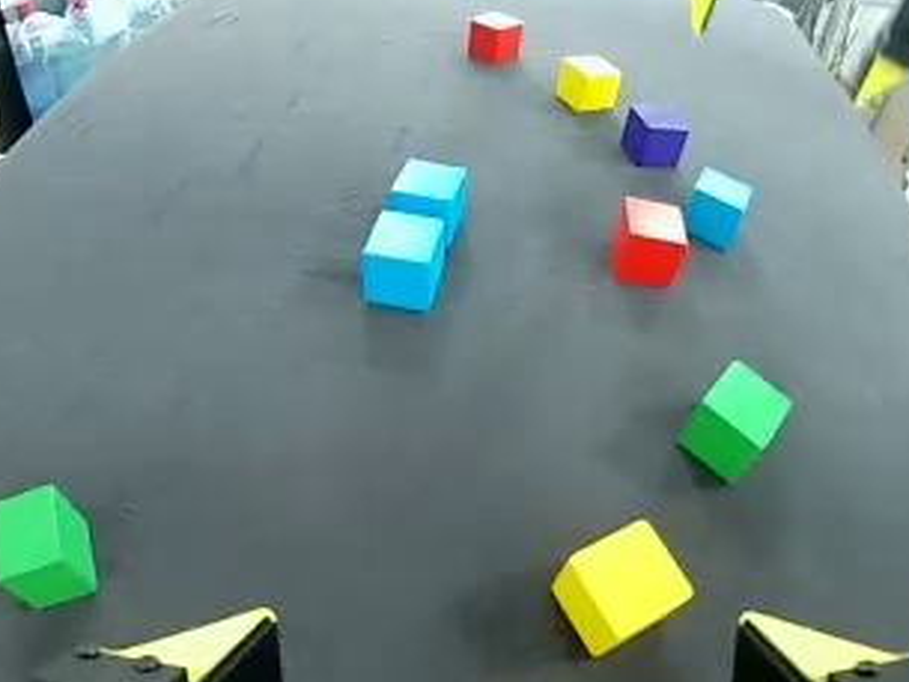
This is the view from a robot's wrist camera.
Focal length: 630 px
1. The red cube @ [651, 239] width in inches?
Something like 1.4 inches.
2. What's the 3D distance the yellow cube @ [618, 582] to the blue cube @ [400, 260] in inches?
approx 6.1 inches
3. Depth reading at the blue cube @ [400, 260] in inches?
The blue cube @ [400, 260] sits about 10.0 inches away.
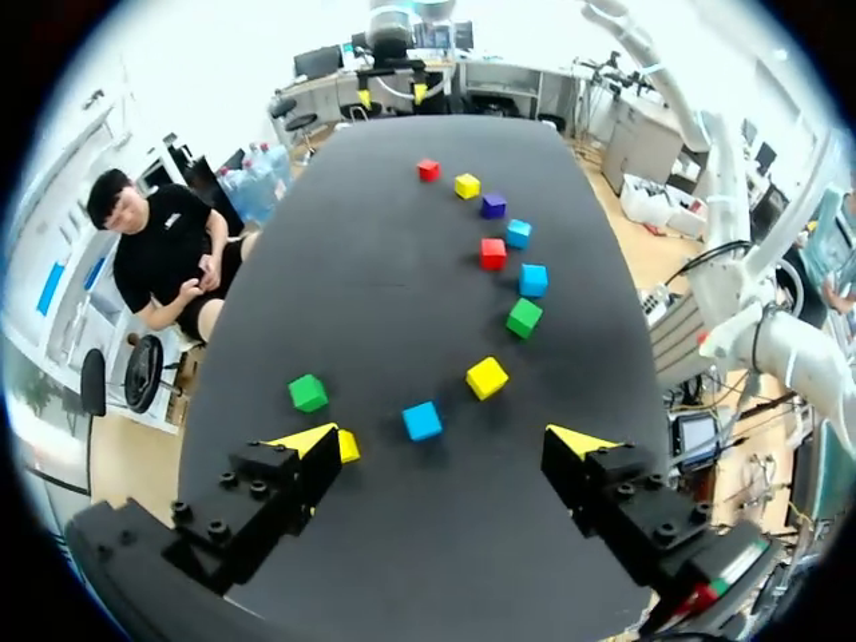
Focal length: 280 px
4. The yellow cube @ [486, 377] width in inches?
Something like 1.4 inches.
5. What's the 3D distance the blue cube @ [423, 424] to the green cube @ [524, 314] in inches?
approx 6.6 inches
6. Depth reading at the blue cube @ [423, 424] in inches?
The blue cube @ [423, 424] sits about 10.3 inches away.
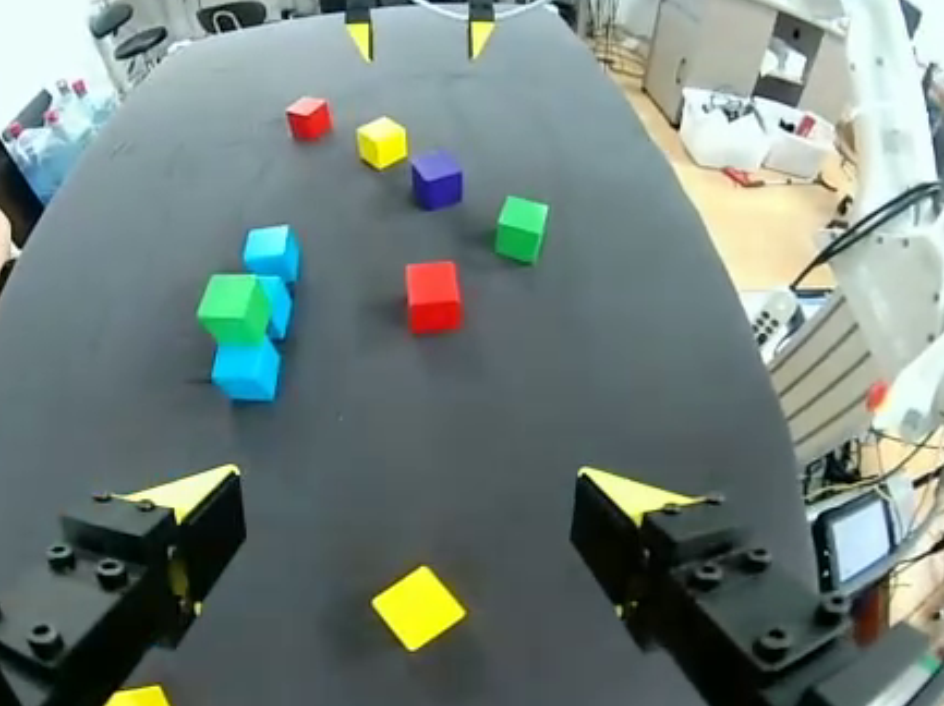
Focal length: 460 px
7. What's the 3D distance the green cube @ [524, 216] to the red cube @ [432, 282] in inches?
approx 3.3 inches
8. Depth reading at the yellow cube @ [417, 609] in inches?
The yellow cube @ [417, 609] sits about 6.7 inches away.
